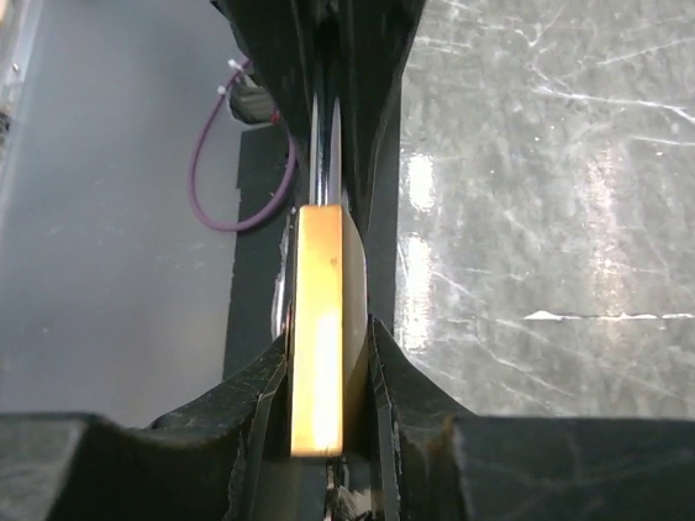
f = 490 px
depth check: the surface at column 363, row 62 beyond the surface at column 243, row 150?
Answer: No.
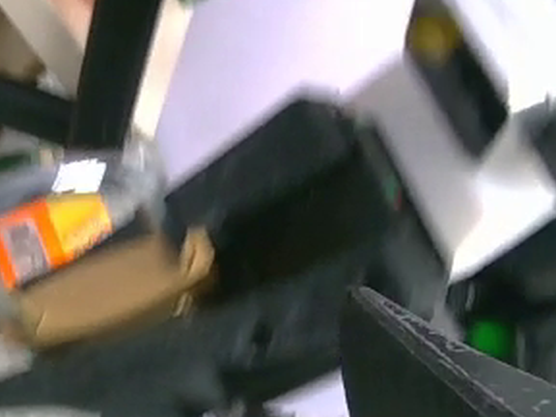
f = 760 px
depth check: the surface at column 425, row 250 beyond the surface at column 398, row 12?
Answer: No.
